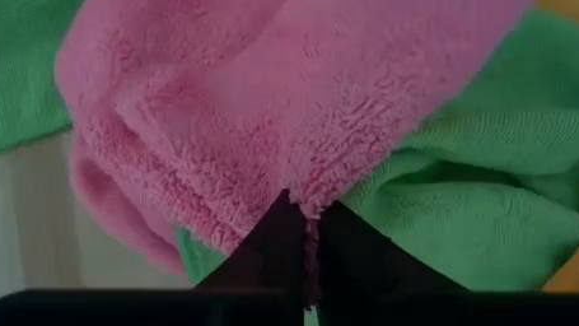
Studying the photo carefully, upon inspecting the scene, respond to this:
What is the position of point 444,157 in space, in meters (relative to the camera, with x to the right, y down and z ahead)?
(0.073, -0.003, 0.199)

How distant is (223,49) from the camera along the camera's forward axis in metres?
0.173

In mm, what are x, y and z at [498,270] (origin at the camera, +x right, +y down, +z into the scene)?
(110, 57, 225)

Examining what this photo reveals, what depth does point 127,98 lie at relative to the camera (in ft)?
0.444

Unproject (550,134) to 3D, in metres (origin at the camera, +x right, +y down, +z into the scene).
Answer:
(0.129, -0.014, 0.207)

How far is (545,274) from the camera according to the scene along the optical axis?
0.753 feet

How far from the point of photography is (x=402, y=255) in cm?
7.1

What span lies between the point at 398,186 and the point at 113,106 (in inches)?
4.93

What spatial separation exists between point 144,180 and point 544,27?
0.230 meters

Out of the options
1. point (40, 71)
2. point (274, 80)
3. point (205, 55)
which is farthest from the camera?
point (40, 71)

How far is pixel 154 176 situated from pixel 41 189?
105 millimetres

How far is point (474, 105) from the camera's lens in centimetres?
21.2

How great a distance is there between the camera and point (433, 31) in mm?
121

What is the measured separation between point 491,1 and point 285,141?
0.075 m

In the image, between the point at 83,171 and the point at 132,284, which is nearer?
the point at 83,171

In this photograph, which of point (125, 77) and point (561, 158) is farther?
point (561, 158)

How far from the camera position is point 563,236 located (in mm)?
221

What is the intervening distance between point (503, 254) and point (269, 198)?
16.3cm

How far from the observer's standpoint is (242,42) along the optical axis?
17.8 cm

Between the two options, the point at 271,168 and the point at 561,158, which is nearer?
the point at 271,168

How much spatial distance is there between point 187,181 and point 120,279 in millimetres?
108

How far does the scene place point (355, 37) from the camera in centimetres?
13.3

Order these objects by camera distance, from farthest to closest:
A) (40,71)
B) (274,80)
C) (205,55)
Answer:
(40,71) → (205,55) → (274,80)
